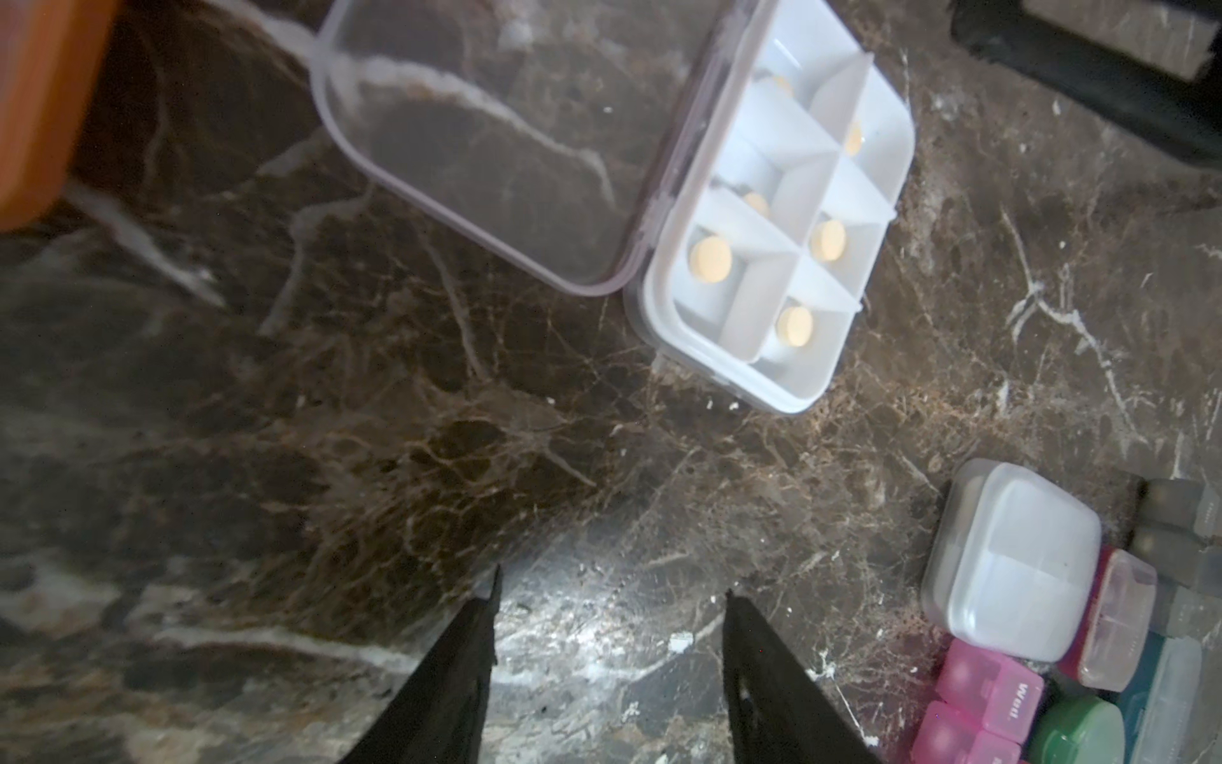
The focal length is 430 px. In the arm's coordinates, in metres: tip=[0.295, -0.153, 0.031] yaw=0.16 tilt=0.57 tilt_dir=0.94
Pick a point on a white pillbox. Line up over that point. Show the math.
White pillbox: at (780, 231)
Spot straight below the gripper: (571, 577)
Error right in the picture: about 0.047 m
Error up in the picture: about 0.084 m
Picture right, in the arm's axes = (cos(yaw), sin(yaw)) = (cos(0.16), sin(0.16)) = (0.987, 0.159)
Picture up, in the arm's axes = (-sin(yaw), cos(yaw)) = (-0.159, 0.987)
Move = error right * picture right + error up * picture up = 0.047 * (0.987, 0.159) + 0.084 * (-0.159, 0.987) = (0.033, 0.090) m
New position = tip + move = (0.295, -0.153) + (0.033, 0.090) = (0.328, -0.063) m
Length of the move = sqrt(0.033^2 + 0.090^2) = 0.096 m
Lined up before moving (within 0.02 m)? 0.096 >= 0.02, so no
